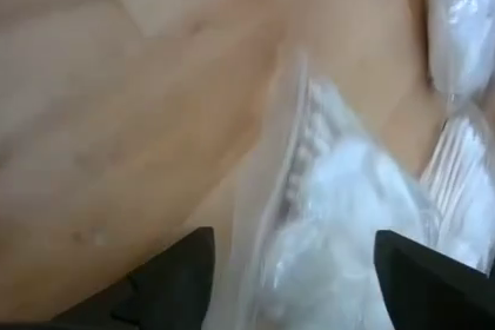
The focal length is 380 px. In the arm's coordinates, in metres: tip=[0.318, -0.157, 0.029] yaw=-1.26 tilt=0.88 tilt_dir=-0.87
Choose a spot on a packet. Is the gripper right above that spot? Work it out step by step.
Packet: pixel (345, 245)
Spot straight below the gripper: (278, 241)
Gap right in the image: about 0.024 m
Gap up in the image: about -0.004 m
Image right, in the arm's axes = (cos(yaw), sin(yaw)) = (cos(-1.26), sin(-1.26)) = (0.306, -0.952)
Image up, in the arm's axes = (-sin(yaw), cos(yaw)) = (0.952, 0.306)
Move = gap right * image right + gap up * image up = 0.024 * (0.306, -0.952) + (-0.004) * (0.952, 0.306) = (0.004, -0.024) m
New position = tip + move = (0.318, -0.157) + (0.004, -0.024) = (0.322, -0.181) m
Distance to move = sqrt(0.004^2 + (-0.024)^2) = 0.024 m
Lined up (within 0.02 m)? 0.024 >= 0.02, so no
